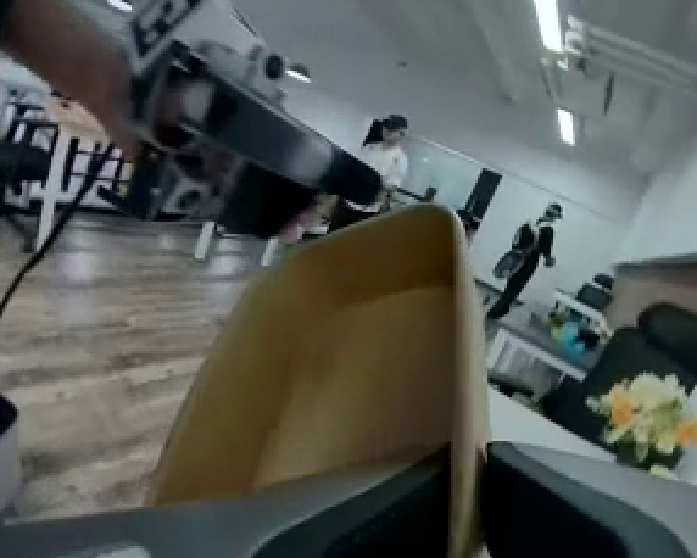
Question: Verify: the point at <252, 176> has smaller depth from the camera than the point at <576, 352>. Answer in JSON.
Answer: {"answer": true}

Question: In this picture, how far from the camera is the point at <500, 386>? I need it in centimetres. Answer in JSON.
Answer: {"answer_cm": 123}

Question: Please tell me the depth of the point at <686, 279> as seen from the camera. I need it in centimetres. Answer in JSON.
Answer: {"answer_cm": 147}

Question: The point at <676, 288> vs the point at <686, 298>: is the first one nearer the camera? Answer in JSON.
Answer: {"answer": false}

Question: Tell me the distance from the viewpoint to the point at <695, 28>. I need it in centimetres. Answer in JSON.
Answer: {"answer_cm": 149}

